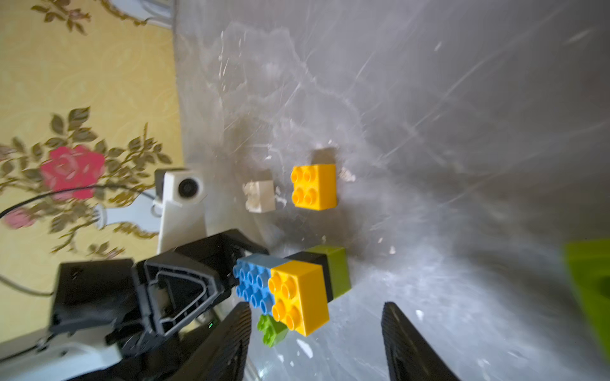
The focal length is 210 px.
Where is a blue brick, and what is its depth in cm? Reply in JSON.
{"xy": [253, 267], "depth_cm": 17.2}
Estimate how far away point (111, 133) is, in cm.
56.1
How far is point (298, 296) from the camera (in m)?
0.125
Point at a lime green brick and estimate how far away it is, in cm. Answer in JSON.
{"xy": [333, 251], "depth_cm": 16.6}
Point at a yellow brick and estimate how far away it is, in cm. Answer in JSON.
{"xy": [297, 289], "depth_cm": 12.5}
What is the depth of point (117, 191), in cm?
57.9
